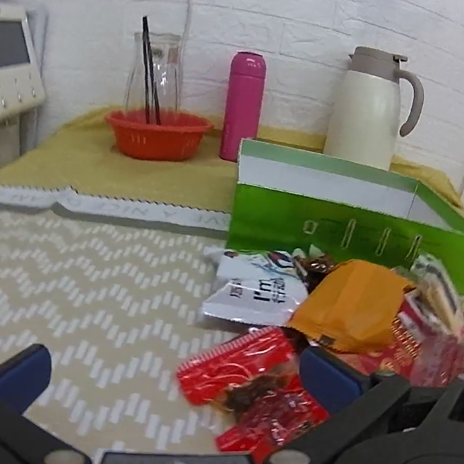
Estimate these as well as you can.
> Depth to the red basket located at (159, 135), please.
0.57 m
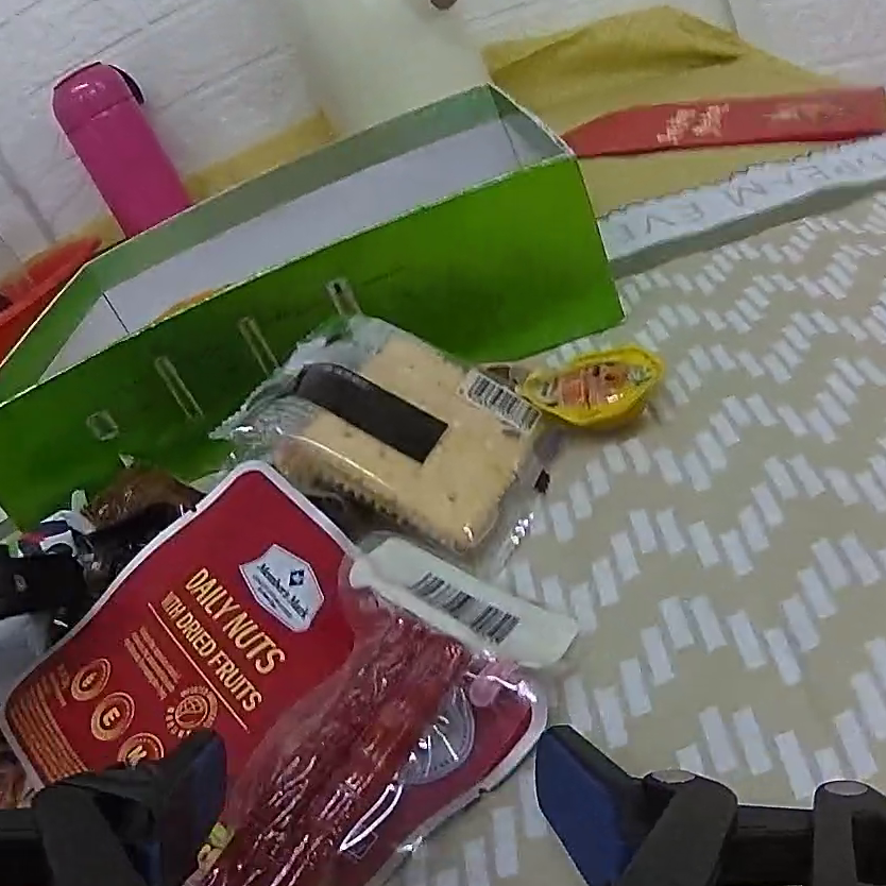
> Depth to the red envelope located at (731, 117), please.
0.41 m
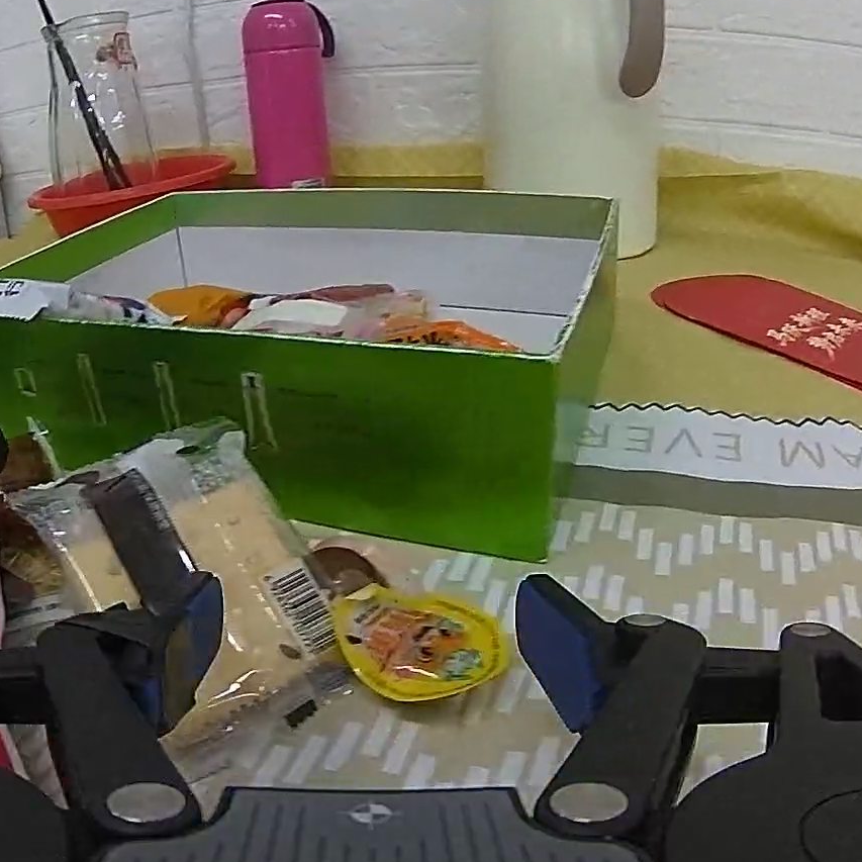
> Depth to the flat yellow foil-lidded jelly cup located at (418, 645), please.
0.18 m
